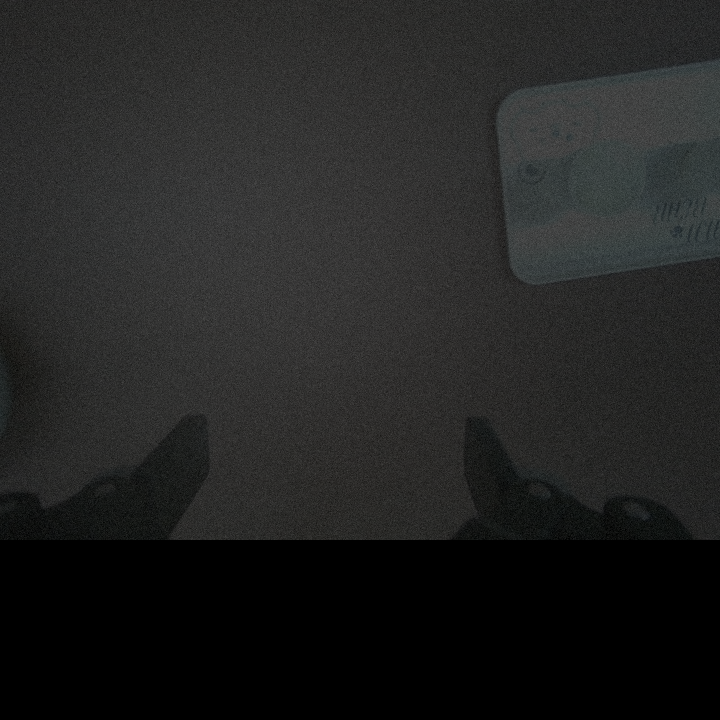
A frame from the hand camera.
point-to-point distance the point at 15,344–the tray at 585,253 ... 69 centimetres
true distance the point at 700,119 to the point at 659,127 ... 5 centimetres
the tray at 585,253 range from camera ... 52 centimetres
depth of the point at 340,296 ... 52 centimetres
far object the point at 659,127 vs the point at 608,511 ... The point at 659,127
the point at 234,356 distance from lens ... 53 centimetres
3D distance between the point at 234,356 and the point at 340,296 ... 15 centimetres
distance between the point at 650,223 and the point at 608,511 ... 52 centimetres
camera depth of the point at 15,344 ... 52 centimetres
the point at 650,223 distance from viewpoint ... 51 centimetres
